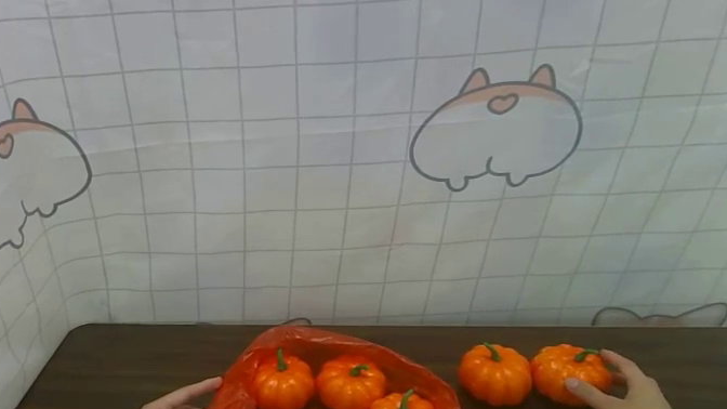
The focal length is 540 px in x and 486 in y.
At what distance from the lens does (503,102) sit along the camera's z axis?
69.4cm

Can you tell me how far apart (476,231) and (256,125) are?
34.8 centimetres

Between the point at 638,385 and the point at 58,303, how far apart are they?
28.47 inches

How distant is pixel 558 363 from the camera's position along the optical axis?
2.211ft

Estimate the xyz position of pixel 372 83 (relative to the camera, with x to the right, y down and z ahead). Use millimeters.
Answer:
(9, -161, 660)

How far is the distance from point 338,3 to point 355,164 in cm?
21.5

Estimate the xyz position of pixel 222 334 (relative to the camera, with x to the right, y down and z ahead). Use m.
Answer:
(-0.230, 0.235, 0.850)

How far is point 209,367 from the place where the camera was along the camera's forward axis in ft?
2.549

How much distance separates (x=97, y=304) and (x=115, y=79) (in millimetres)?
392

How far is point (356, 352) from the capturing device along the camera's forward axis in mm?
649

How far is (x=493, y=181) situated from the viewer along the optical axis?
747 mm

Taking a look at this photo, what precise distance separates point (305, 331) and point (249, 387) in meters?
0.099

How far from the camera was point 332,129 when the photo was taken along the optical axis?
2.233ft

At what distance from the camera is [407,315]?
84.8 centimetres

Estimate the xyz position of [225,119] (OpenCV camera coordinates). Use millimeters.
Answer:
(-171, -118, 657)

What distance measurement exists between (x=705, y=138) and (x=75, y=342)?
92.2 cm

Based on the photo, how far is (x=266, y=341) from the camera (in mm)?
638

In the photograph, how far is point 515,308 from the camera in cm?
86.7
